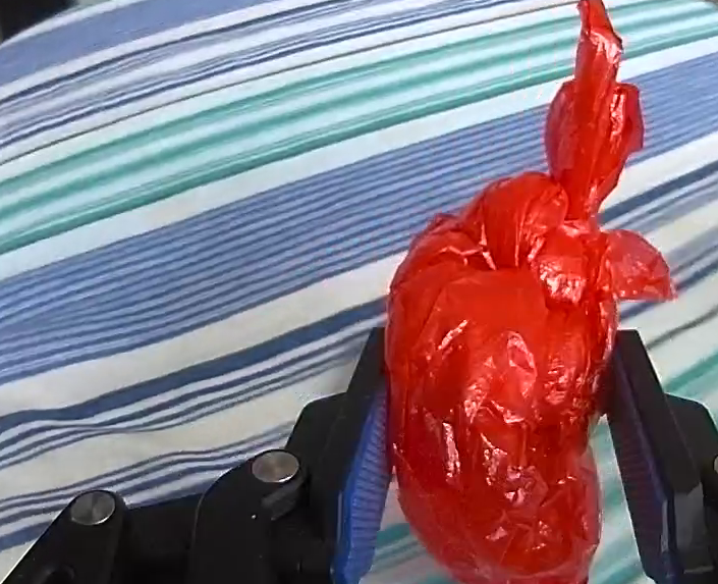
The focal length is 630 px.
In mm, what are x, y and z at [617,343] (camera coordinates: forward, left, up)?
(109, -47, -11)

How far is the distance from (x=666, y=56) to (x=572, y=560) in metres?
0.293

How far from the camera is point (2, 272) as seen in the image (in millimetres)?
231

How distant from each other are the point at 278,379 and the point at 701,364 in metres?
0.138

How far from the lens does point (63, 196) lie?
0.254m

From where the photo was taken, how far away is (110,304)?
21.9 centimetres

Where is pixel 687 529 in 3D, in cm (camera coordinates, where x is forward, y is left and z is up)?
(6.5, -3.8, -3.1)

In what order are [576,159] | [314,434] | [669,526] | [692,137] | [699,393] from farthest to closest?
[692,137]
[699,393]
[576,159]
[314,434]
[669,526]

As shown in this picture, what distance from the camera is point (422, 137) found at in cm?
26.2

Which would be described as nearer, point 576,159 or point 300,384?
point 576,159

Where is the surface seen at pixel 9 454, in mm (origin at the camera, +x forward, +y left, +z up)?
(185, 120, -58)

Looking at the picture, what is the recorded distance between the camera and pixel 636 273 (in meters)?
0.121

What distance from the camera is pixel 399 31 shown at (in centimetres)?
31.5

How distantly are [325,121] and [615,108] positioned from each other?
0.546ft

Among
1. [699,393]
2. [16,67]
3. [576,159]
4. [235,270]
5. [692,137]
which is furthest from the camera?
[16,67]

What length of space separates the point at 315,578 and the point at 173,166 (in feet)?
0.726

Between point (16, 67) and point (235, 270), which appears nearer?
point (235, 270)

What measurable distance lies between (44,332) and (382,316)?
125 mm

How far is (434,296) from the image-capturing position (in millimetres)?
110

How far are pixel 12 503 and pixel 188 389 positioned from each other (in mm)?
75

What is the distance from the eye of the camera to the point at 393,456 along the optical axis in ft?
0.355

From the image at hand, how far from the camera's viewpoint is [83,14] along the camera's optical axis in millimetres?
351

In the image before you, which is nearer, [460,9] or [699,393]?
[699,393]
